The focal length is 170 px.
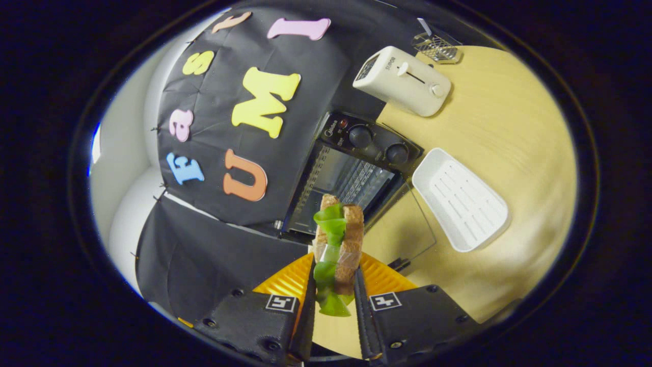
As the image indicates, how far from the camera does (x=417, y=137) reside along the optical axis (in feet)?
0.953

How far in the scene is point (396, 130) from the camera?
0.388 metres

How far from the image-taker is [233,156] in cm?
76.9

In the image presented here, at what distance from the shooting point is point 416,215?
0.783 feet

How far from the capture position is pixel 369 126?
0.217 meters

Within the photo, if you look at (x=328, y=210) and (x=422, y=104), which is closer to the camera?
(x=328, y=210)

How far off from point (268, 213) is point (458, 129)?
40.86 inches

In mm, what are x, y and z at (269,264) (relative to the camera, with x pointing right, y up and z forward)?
(-399, -601, 953)

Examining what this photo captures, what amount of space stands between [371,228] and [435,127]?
0.285 meters

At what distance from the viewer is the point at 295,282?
0.285 ft

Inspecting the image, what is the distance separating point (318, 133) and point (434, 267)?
0.889 feet

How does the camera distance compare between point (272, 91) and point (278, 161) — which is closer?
point (272, 91)

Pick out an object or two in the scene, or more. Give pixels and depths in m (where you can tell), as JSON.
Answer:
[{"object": "sandwich", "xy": [338, 244], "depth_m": 0.111}, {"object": "table", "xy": [509, 127]}, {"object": "oven", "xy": [351, 173]}]

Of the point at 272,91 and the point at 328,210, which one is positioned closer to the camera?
the point at 328,210

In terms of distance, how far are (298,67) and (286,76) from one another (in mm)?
72

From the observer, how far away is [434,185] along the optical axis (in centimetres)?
20.1

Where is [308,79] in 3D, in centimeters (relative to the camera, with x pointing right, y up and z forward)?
(-7.8, 50.8, 54.1)

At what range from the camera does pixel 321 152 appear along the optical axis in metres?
0.258
